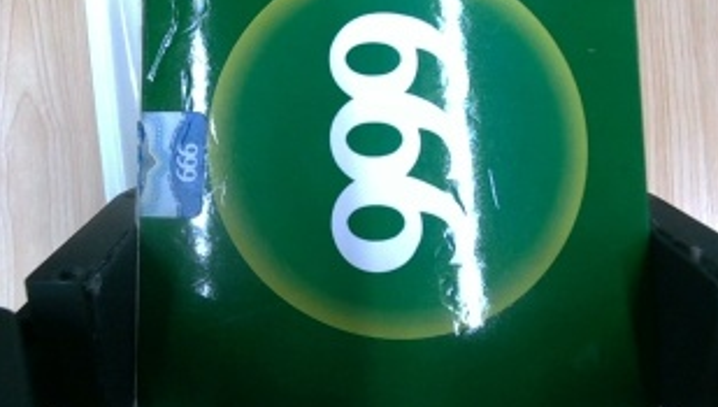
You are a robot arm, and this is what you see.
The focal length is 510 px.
**How far is the spot at [398, 63] from where the picture was taken? I need it in m. Tell me briefly.**
Roughly 0.075 metres from the viewpoint.

**Estimate the true distance between the spot at [161, 101] and the spot at [686, 89]. I need it in m. Answer in a sentence.**
I'd say 0.359 metres.

**Depth of the glossy green box seen at [393, 180] from the viewer? I need it in m. Tell me briefly. It may not be in the frame, in which case answer "unknown".**
Approximately 0.076 metres.

